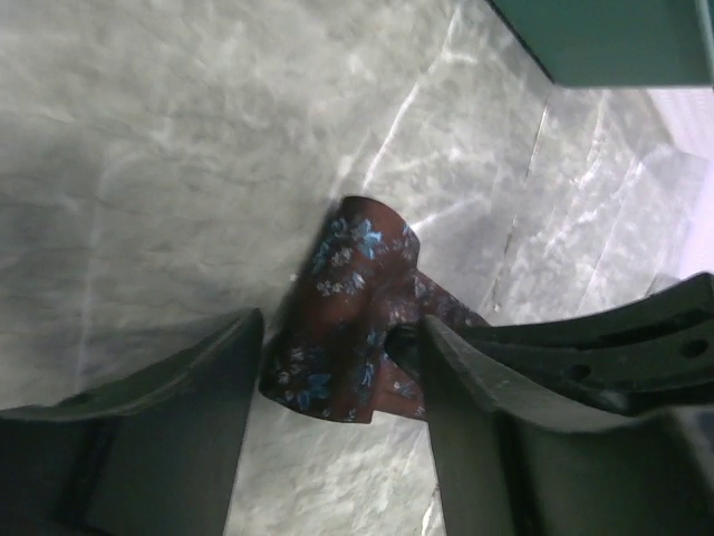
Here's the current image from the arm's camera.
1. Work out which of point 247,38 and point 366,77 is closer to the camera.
point 247,38
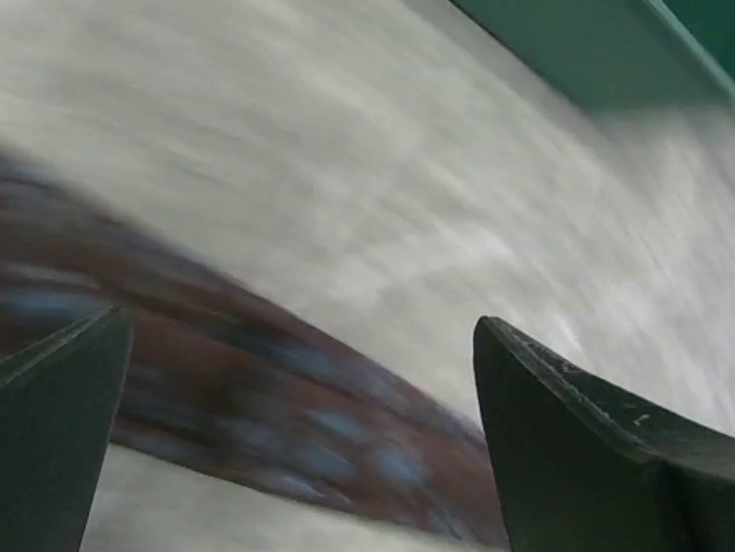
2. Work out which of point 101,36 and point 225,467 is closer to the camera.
point 101,36
